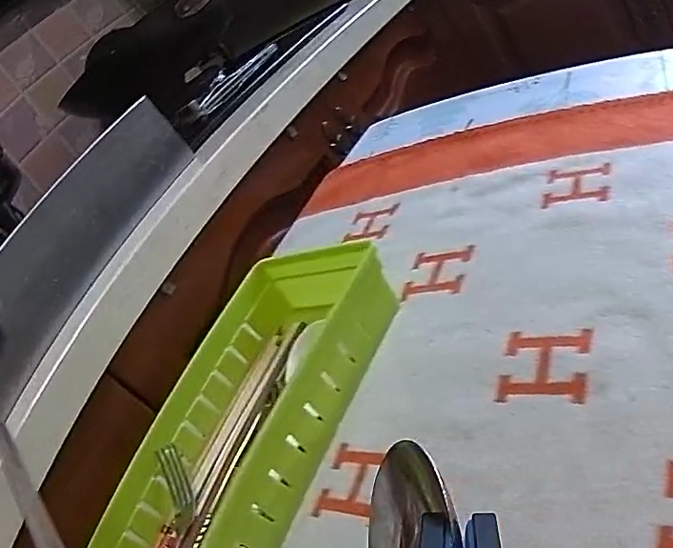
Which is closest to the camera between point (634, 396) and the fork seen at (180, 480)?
point (634, 396)
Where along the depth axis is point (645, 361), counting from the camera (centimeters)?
23.1 centimeters
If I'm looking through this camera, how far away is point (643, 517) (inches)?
7.1 inches
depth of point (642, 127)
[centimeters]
36.5 centimeters
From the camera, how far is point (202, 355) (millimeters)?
386 millimeters
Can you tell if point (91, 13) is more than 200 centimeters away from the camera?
no
